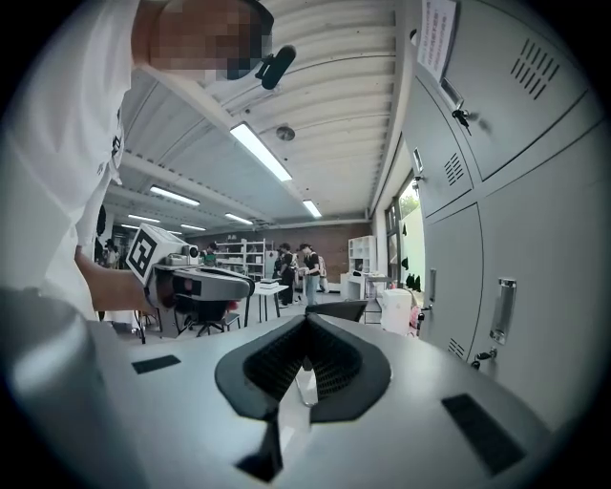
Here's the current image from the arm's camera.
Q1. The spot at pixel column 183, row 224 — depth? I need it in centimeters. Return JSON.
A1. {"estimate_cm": 435.4}

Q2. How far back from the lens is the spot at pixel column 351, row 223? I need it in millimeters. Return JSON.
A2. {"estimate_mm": 4341}

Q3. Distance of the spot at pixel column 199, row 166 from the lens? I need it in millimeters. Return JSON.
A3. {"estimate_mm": 2149}

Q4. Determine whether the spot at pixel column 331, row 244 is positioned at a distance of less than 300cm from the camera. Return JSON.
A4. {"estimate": false}

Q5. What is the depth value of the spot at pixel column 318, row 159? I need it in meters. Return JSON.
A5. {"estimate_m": 2.245}

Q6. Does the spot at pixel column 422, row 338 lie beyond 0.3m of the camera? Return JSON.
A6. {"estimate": true}

